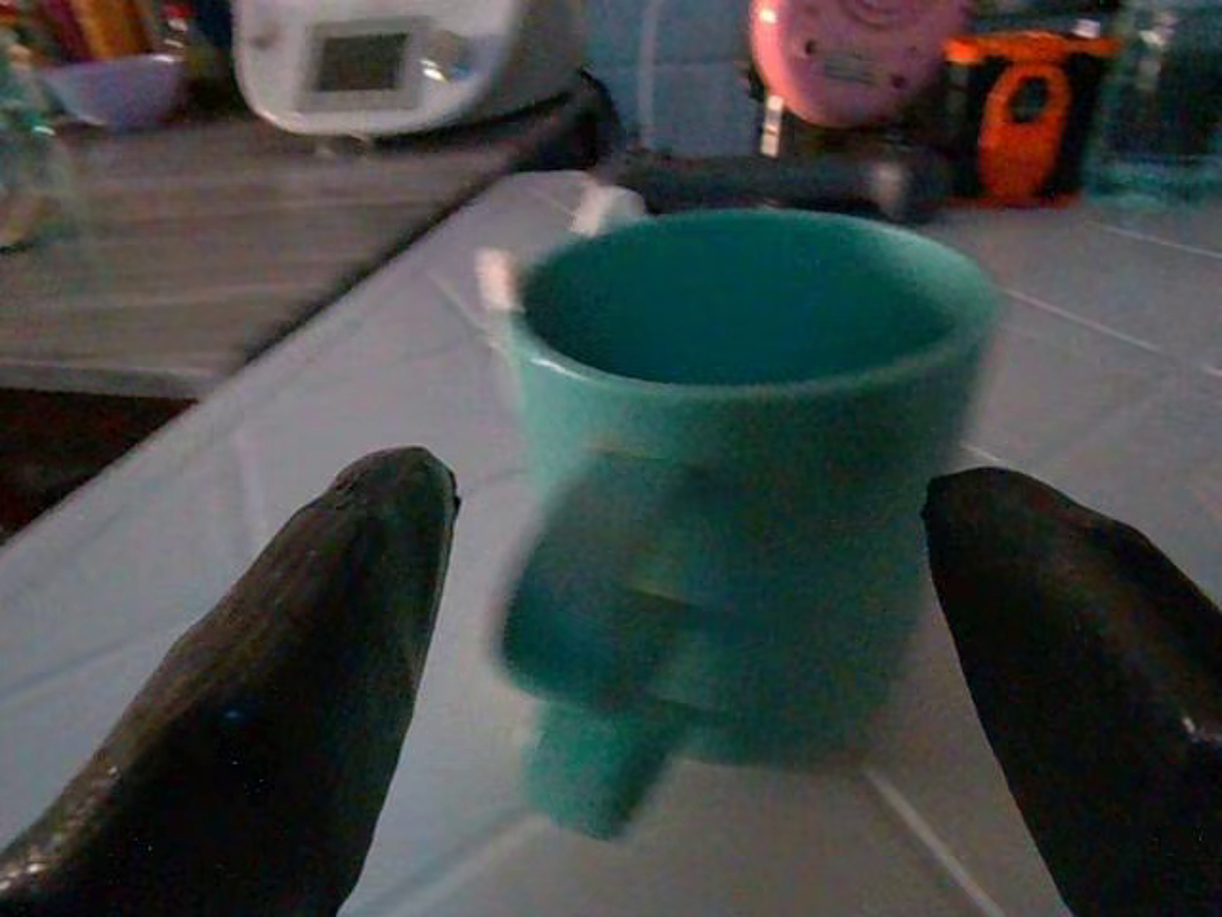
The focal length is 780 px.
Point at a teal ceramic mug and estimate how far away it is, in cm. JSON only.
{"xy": [745, 402], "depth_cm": 9.6}
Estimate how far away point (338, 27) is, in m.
0.687
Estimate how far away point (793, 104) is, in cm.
47.2
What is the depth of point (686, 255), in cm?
16.0
